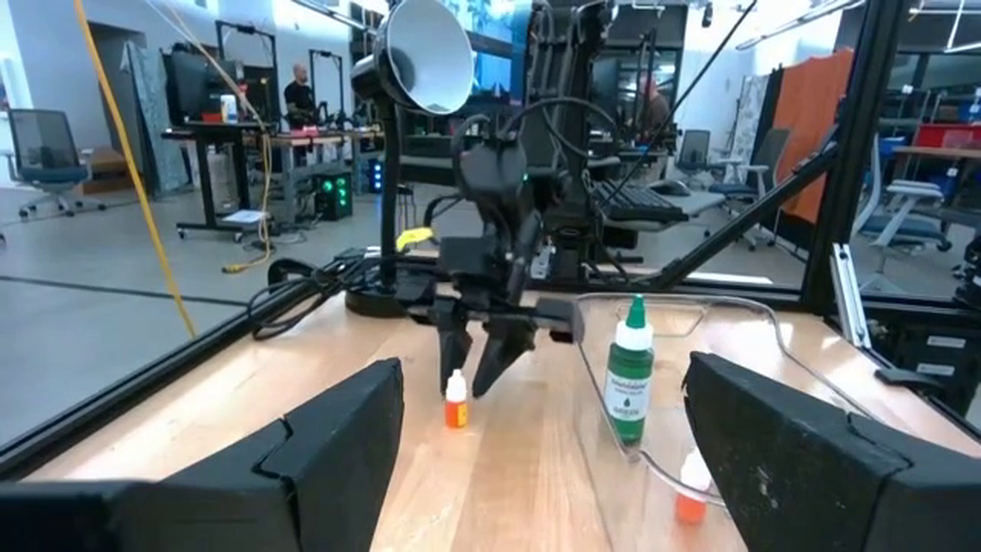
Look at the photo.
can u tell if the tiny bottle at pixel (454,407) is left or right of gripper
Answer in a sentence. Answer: From the hand's current position, the tiny bottle at pixel (454,407) is to the left.
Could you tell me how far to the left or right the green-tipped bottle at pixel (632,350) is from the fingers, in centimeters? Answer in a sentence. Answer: Lining my fingers up with the green-tipped bottle at pixel (632,350) takes a sideways move of 9.6 centimeters to the right.
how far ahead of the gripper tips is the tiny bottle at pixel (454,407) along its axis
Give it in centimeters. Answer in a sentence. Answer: Along the tool axis, the tiny bottle at pixel (454,407) sits beyond the tool tip by 26.6 centimeters.
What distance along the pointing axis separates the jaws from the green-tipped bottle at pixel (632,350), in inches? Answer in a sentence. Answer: In the gripper's forward direction, the gap from the tips to the green-tipped bottle at pixel (632,350) measures 9.8 inches.
